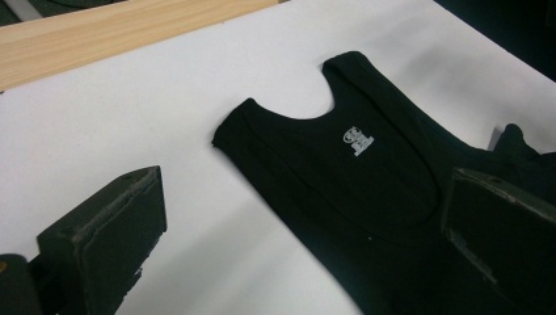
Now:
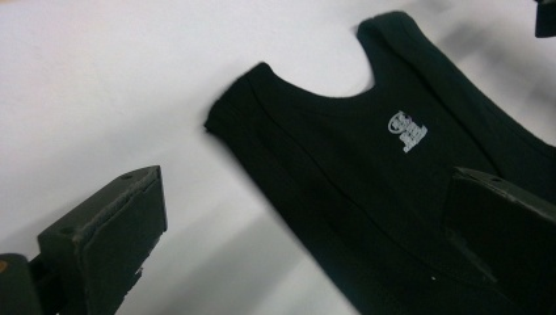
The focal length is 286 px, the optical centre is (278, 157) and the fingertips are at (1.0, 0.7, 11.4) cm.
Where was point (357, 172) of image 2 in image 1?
[318, 170]
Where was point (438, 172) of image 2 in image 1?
[380, 169]
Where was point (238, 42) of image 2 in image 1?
[232, 83]
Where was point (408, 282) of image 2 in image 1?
[351, 241]
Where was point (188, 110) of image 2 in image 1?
[200, 132]
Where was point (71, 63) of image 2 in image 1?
[122, 105]
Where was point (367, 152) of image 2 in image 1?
[326, 157]
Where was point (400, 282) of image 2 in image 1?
[345, 241]
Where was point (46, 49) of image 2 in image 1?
[105, 96]
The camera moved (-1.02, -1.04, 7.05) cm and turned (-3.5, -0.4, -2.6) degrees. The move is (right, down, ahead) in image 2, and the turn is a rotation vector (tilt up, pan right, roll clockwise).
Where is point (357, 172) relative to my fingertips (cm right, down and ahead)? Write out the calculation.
In image 1: (318, 170)
Lens distortion: small
With the camera's turn undone = (318, 170) rotated by (3.5, 0.4, 2.6) degrees = (320, 154)
Shift in x = 320 - 357 = -37 px
Pixels from centre = 320 - 278 = 42 px
Depth = (focal length * move right - pixels from centre * move ahead) / shift = (286 * (-1.02) - 42 * 7.05) / (-37) = (-291.72 - 296.1) / (-37) = -587.82 / (-37) = 15.9 cm
Right of the camera = (x - centre x) * depth / focal length = (357 - 278) * 15.9 / 286 = 4.4 cm
Down from the camera = (y - centre y) * depth / focal length = (172 - 157) * 15.9 / 286 = 0.8 cm
From the fingertips = (right, down, depth) - fingertips = (4.4, 0.8, 15.9) - (1.0, 0.7, 11.4) = (3.4, 0.1, 4.5) cm
Between the fingers? no
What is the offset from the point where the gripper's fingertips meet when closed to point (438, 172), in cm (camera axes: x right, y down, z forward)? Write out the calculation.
In image 1: (380, 169)
Lens distortion: small
With the camera's turn undone = (380, 169) rotated by (3.5, 0.4, 2.6) degrees = (382, 156)
Shift in x = 382 - 438 = -56 px
Pixels from centre = 382 - 278 = 104 px
Depth = (focal length * move right - pixels from centre * move ahead) / shift = (286 * (-1.02) - 104 * 7.05) / (-56) = (-291.72 - 733.2) / (-56) = -1024.92 / (-56) = 18.3 cm
Right of the camera = (x - centre x) * depth / focal length = (438 - 278) * 18.3 / 286 = 10.2 cm
Down from the camera = (y - centre y) * depth / focal length = (172 - 157) * 18.3 / 286 = 1.0 cm
From the fingertips = (right, down, depth) - fingertips = (10.2, 1.0, 18.3) - (1.0, 0.7, 11.4) = (9.2, 0.3, 6.9) cm
Between the fingers? no
